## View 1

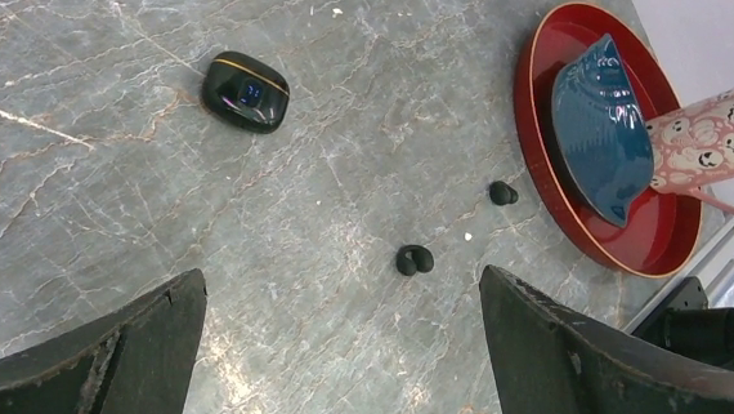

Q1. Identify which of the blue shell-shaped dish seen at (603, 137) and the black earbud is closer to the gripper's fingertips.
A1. The black earbud

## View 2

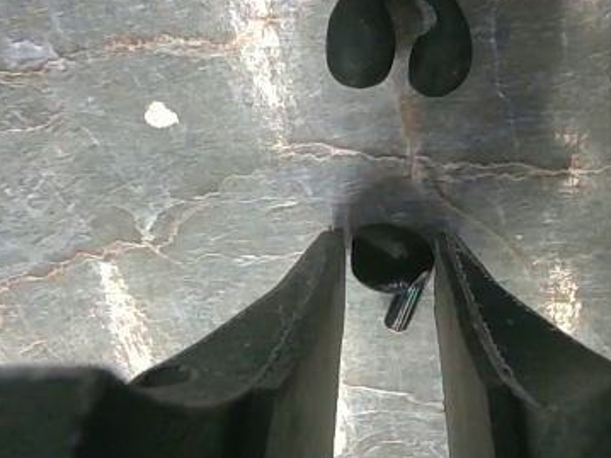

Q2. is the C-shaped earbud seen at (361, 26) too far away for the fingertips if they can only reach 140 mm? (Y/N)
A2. N

